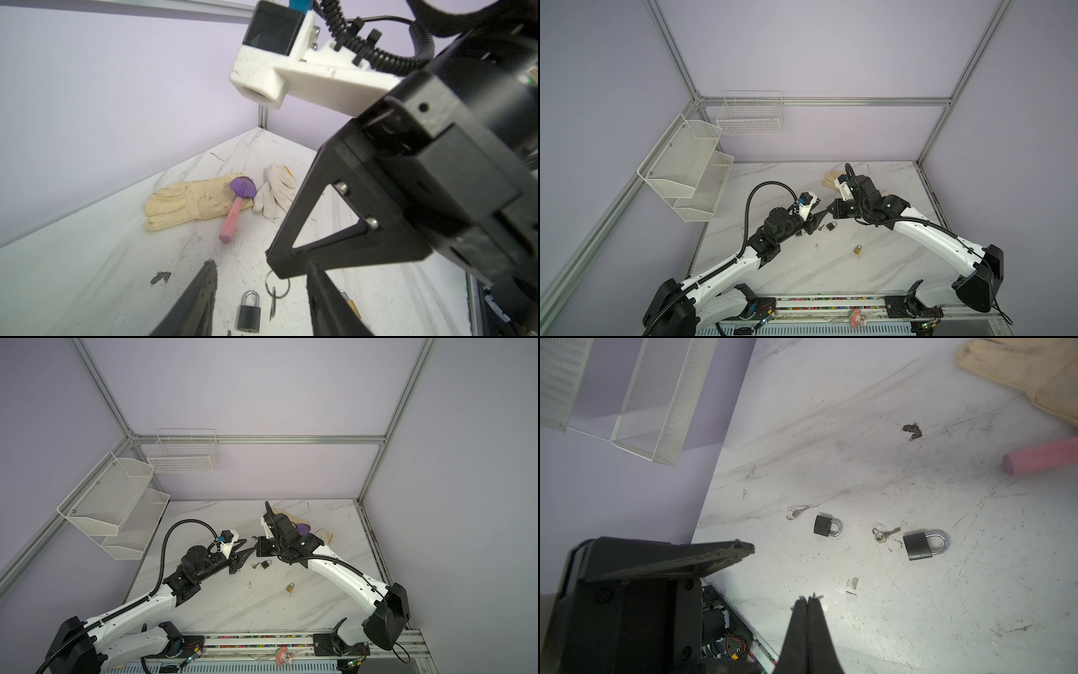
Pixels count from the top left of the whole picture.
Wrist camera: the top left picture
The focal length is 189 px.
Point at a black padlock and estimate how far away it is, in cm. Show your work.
Location: (248, 312)
Edges: (239, 310), (260, 311)
Span in pixels = sqrt((260 - 239)^2 + (311 - 310)^2) = 21 px
True span: about 3.3 cm
Depth = focal length * true span / span in pixels = 189 * 3.3 / 21 = 29.7 cm
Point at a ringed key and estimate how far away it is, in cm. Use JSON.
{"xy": [273, 304], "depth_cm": 30.8}
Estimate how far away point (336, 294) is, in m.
0.072
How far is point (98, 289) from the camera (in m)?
0.311
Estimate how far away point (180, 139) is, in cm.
59.5
